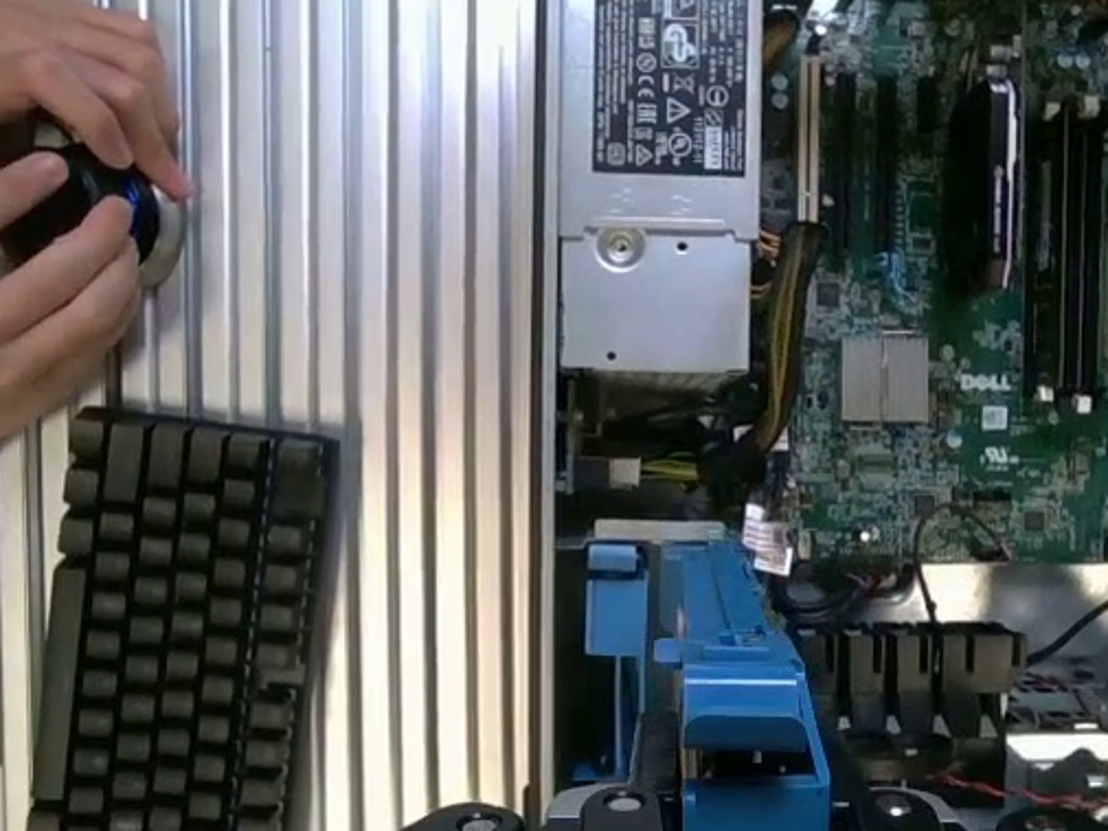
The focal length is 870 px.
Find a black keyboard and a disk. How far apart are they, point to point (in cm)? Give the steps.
Black keyboard: at (170, 682), depth ≈ 41.9 cm
Disk: at (751, 816), depth ≈ 11.4 cm
Difference in the image plane ≈ 26.3 cm
Depth difference = 41.9 - 11.4 = 30.5 cm
Total distance = √(difference in the image plane² + depth difference²) = √(26.3² + 30.5²) = 40.3 cm
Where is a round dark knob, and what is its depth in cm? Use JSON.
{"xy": [58, 211], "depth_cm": 39.1}
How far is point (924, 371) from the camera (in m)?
0.43
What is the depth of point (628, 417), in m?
0.36
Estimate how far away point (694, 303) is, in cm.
28.7
